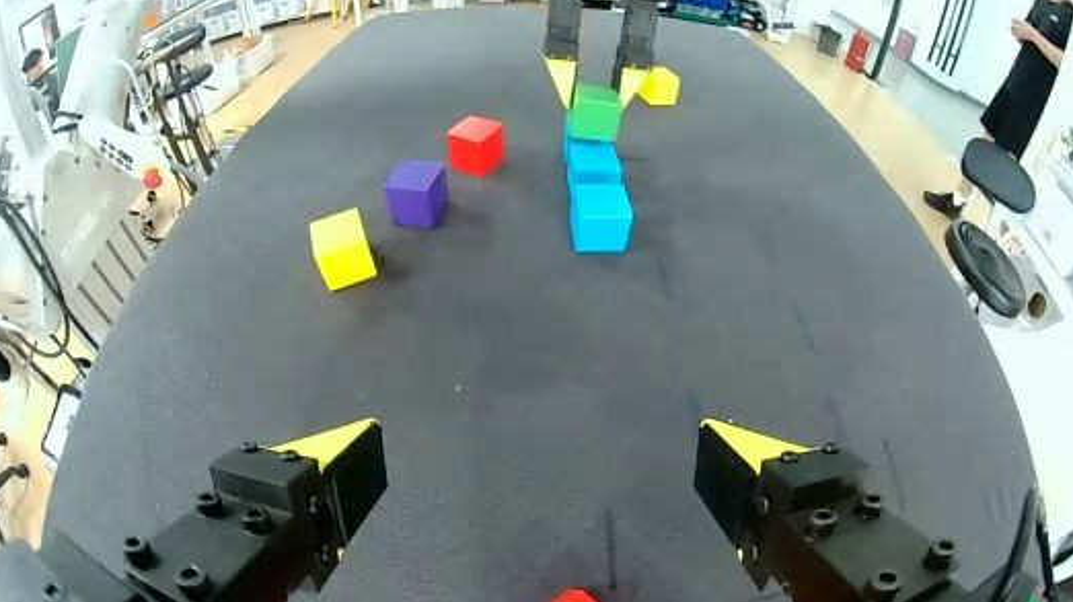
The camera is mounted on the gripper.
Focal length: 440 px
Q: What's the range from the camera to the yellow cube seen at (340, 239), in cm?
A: Somewhere near 21.2 cm.
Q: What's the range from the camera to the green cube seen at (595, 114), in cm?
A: Somewhere near 26.5 cm.
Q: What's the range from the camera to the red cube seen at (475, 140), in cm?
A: Somewhere near 28.2 cm.
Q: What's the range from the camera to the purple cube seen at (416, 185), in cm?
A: Somewhere near 24.4 cm.
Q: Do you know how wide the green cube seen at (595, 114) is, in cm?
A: About 3.3 cm across.
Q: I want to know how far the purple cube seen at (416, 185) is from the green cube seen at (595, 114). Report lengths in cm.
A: 12.1 cm or so.
